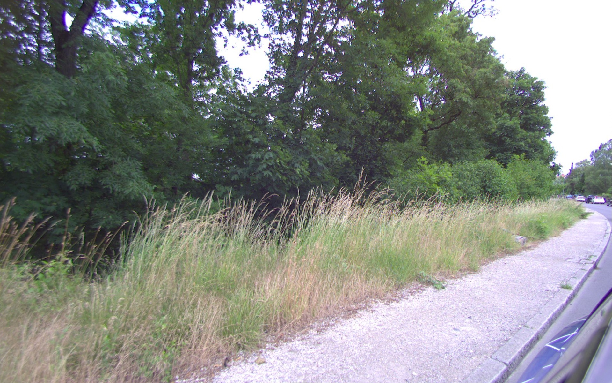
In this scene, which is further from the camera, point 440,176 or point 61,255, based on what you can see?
point 440,176

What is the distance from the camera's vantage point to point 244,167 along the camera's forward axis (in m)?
8.37

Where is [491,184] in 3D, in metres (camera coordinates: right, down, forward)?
(7.24, -0.11, 12.12)

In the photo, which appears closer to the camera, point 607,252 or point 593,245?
point 607,252

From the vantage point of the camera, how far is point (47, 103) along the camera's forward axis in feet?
15.4

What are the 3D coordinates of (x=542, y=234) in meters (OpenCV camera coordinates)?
(7.15, 1.33, 9.40)

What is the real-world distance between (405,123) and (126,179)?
975 cm

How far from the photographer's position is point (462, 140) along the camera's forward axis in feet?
58.5

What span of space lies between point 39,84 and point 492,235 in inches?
348

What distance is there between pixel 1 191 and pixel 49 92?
2442 mm

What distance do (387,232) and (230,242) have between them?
632 centimetres

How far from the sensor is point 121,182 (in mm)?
6106

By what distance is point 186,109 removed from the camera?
6972 mm

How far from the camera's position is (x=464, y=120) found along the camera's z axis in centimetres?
2161

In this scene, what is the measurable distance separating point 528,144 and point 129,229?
83.8 feet

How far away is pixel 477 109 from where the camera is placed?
61.8 feet

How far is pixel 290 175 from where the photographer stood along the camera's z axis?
8603 millimetres

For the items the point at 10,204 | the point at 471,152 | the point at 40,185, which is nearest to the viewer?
the point at 10,204

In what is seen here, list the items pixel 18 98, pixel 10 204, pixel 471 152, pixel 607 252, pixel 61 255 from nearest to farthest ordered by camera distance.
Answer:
pixel 18 98
pixel 10 204
pixel 61 255
pixel 607 252
pixel 471 152

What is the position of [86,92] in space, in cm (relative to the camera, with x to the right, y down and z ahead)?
(-365, -156, 537)

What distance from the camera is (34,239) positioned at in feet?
25.3

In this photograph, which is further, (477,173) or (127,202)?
(477,173)

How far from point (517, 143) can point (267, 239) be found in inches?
812
